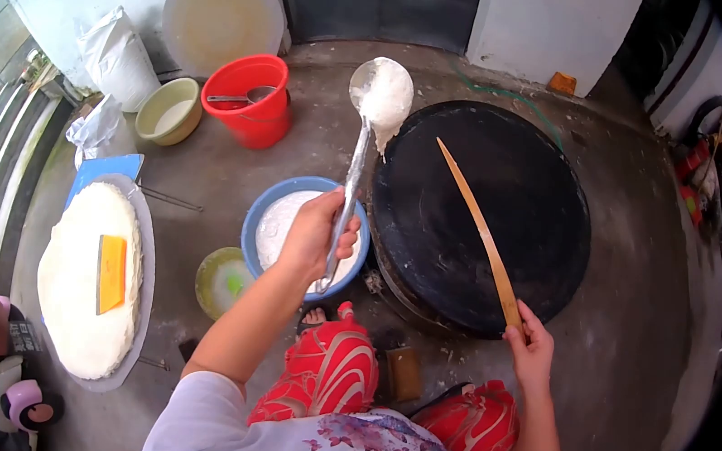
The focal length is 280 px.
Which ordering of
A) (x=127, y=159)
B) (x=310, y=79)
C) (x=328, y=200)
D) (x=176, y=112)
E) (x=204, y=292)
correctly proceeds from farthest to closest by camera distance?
1. (x=310, y=79)
2. (x=176, y=112)
3. (x=204, y=292)
4. (x=127, y=159)
5. (x=328, y=200)

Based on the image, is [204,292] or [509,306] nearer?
[509,306]

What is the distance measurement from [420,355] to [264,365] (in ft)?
1.475

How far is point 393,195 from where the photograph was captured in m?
0.579

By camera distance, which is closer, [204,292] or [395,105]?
[395,105]

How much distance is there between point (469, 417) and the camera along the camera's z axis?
14.45 inches

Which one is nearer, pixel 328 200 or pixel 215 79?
pixel 328 200

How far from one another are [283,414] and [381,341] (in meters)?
0.431

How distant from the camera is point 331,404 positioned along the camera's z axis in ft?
1.144

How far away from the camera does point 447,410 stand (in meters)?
0.420

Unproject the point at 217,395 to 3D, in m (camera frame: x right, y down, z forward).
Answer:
(-0.144, 0.183, 0.223)

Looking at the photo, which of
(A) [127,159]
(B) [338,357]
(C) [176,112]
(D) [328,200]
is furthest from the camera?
(C) [176,112]

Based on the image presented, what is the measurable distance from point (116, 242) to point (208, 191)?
0.519 meters

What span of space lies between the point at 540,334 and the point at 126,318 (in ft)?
2.350

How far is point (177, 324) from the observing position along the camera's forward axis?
0.715 metres

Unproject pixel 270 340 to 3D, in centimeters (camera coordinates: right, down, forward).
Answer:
(-10.5, 14.0, 30.3)

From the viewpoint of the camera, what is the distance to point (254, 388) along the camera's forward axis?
69.4 cm

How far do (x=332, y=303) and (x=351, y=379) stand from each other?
458mm

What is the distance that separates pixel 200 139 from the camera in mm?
993

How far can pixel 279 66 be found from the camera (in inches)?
31.64

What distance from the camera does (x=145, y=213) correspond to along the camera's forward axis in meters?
0.485

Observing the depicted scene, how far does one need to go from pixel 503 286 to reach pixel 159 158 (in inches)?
51.10

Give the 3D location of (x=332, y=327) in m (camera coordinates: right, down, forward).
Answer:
(-0.042, 0.159, 0.414)
